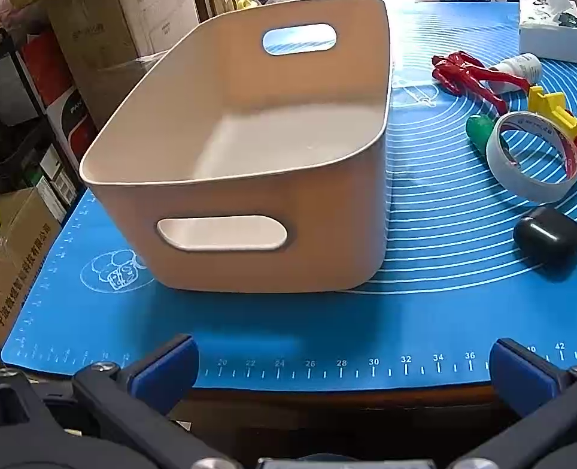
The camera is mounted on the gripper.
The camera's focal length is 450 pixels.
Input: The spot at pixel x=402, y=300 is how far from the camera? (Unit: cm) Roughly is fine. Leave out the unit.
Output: 28
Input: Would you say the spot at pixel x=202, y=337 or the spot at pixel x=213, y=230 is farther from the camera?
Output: spot at pixel x=213, y=230
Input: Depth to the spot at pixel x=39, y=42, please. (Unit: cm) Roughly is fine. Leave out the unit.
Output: 98
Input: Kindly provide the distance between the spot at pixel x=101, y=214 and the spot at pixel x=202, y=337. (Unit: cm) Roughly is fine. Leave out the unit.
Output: 20
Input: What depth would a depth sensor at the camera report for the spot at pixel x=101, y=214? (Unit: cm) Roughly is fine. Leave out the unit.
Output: 43
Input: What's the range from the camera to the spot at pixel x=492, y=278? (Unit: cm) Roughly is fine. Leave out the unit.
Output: 28
